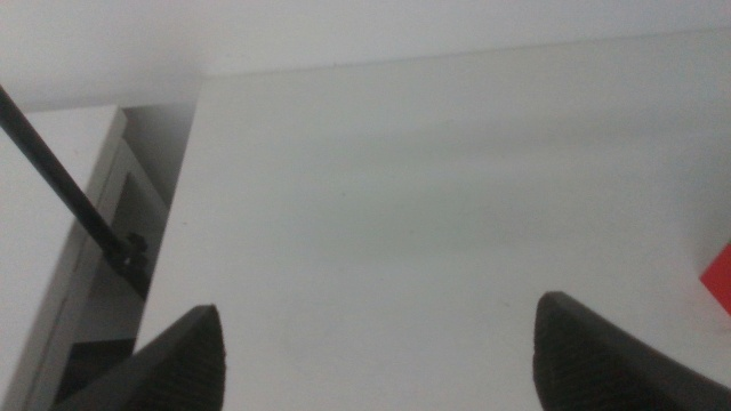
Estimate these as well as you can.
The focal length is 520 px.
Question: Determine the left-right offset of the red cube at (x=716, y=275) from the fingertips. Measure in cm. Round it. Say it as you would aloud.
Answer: right twenty-seven centimetres

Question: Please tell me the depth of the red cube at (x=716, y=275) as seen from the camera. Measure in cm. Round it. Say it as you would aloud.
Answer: forty centimetres

